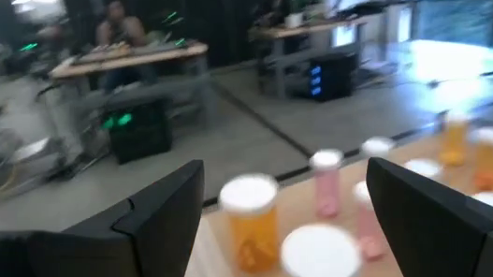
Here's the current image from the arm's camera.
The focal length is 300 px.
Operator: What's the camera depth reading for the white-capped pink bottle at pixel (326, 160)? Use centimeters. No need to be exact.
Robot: 28 cm.
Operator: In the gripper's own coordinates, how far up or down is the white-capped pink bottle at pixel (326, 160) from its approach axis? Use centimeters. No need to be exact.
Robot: 7 cm down.
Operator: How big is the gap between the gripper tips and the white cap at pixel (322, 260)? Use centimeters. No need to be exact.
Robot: 9 cm.
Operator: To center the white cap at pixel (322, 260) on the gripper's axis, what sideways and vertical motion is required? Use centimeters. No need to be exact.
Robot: 3 cm right and 8 cm down.
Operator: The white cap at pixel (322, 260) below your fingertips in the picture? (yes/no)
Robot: Yes.
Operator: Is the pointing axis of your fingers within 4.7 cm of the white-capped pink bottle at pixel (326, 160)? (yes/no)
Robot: No.
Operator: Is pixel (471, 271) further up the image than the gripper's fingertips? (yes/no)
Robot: No.
